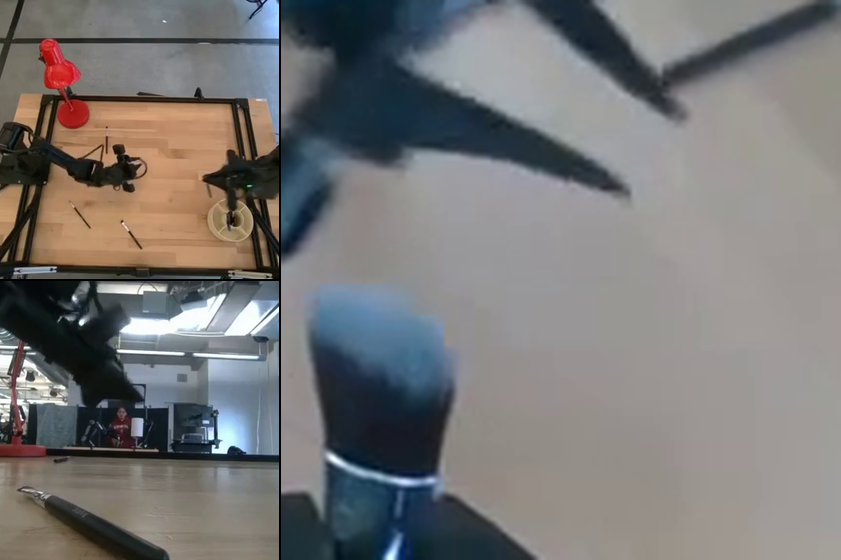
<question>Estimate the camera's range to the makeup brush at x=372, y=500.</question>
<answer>10.1 centimeters</answer>
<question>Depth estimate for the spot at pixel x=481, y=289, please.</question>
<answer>51.5 centimeters</answer>
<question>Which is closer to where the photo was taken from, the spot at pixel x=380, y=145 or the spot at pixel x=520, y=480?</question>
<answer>The spot at pixel x=380, y=145</answer>
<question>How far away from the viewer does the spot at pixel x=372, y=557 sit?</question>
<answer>9.9 centimeters</answer>
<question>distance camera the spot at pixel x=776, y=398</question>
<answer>45.8 centimeters</answer>
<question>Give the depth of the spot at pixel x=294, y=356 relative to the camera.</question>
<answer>49.9 centimeters</answer>
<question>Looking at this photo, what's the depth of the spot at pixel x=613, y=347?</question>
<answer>48.4 centimeters</answer>
